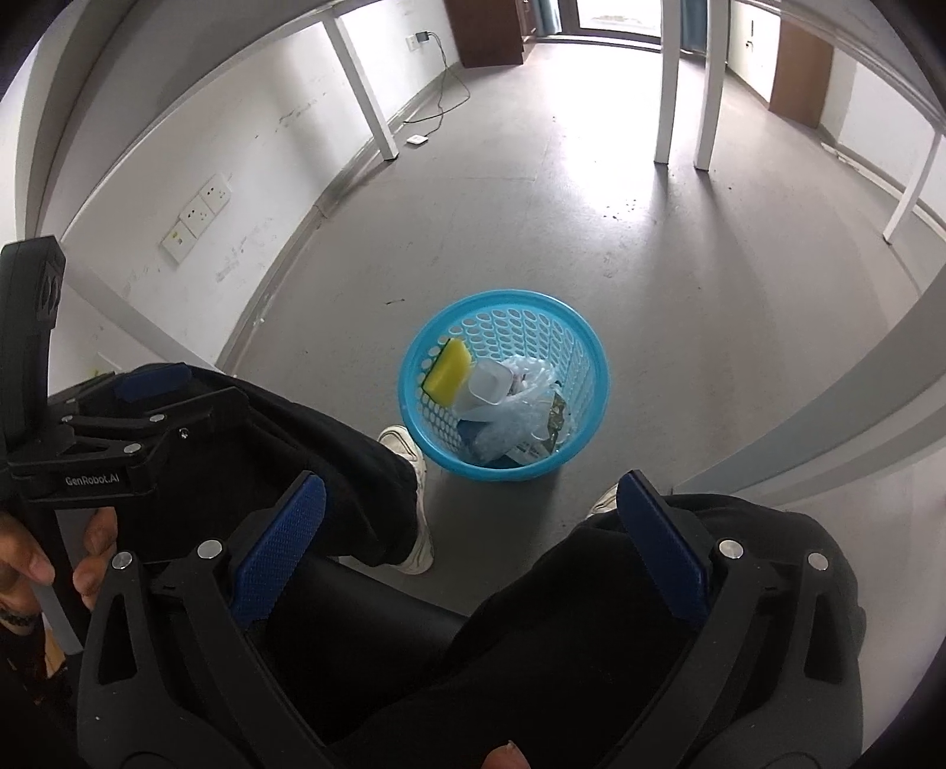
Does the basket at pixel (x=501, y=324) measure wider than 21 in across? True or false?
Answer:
False.
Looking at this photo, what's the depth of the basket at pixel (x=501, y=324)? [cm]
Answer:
55.5 cm from the camera.
